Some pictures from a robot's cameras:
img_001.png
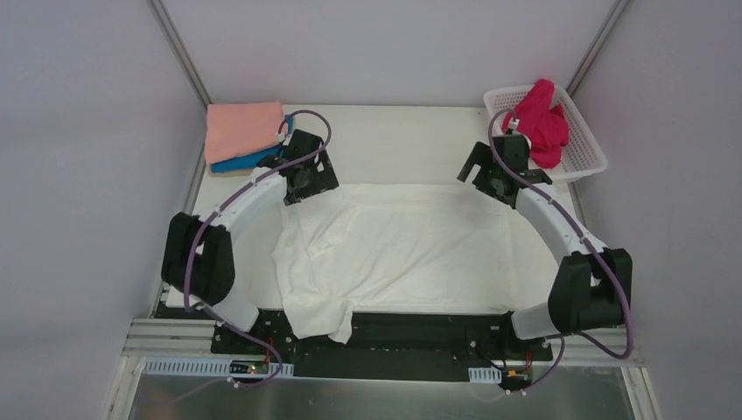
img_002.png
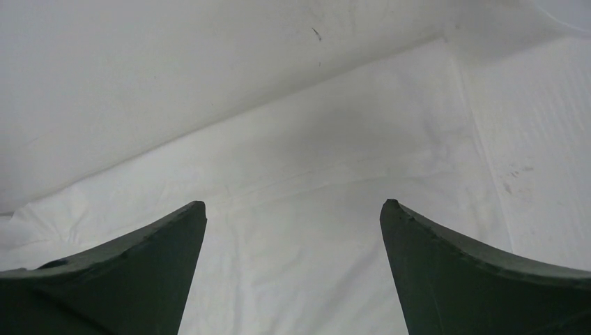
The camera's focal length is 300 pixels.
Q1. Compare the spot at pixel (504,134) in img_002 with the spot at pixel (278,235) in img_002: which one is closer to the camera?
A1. the spot at pixel (504,134) in img_002

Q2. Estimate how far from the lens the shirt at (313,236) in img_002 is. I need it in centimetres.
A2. 27.9 cm

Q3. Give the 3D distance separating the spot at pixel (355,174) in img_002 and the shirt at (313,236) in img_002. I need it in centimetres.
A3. 7.1 cm

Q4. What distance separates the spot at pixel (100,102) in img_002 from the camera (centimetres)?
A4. 32.8 cm

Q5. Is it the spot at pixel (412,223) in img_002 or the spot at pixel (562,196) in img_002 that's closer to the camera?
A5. the spot at pixel (412,223) in img_002

